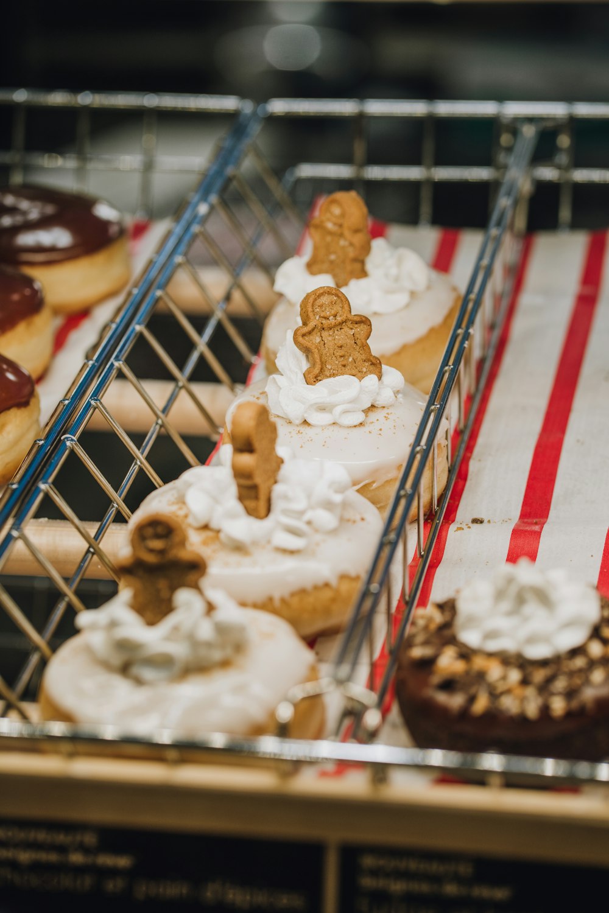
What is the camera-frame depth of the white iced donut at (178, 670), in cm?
81.2
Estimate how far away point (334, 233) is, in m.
1.037
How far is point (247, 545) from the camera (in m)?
0.880
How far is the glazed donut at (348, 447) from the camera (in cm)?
94.2
